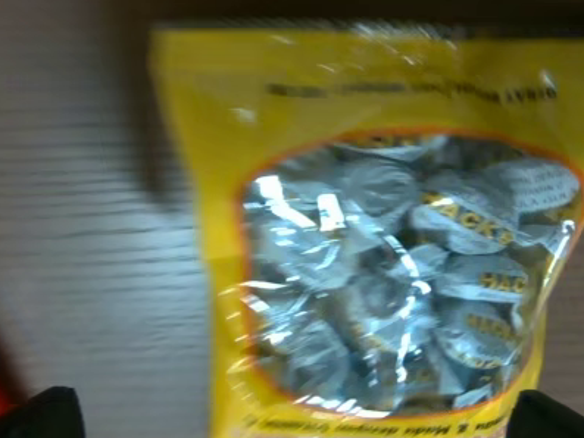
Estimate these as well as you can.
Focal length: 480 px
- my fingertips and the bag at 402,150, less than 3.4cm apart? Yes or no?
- No.
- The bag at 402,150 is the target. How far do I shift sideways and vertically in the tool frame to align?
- Right by 2.5cm and up by 4.5cm.
